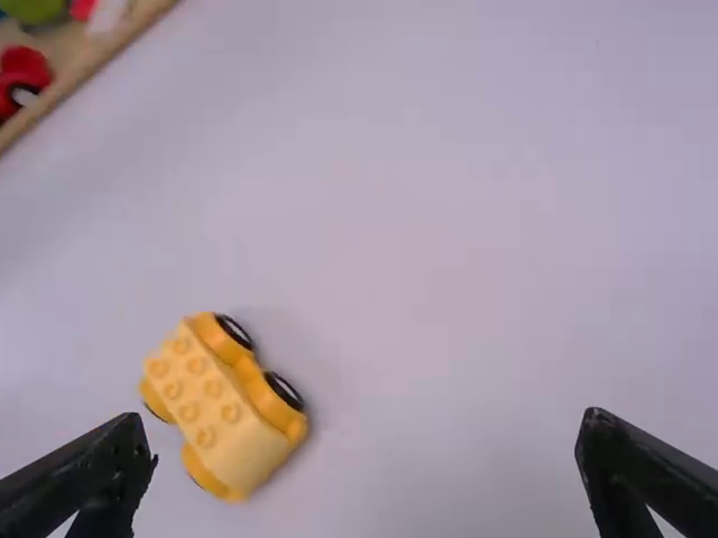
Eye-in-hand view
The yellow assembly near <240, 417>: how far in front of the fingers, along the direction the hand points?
roughly 0.085 m
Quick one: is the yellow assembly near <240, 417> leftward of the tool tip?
yes
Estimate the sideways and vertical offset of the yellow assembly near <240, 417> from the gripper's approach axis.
left by 0.057 m, down by 0.077 m
